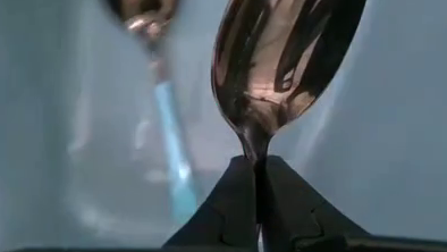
Input: What's the z-distance of point x=258, y=84 from the camera? [cm] Just the number.
Output: 9.9
Input: what is distance of the dark spoon at x=296, y=14 to the camera
[cm] Just the number.
Output: 9.4
Input: Point x=218, y=217 — depth? [cm] Just the number.
Output: 7.0
Input: distance camera point x=0, y=248
[cm] Just the number.
Output: 16.3
Input: Compare point x=271, y=3 with point x=183, y=52: which one is closer to the camera?
Output: point x=271, y=3
Input: I need to know if point x=65, y=54 is closer than 50 centimetres to the camera. Return a boolean.
Output: True
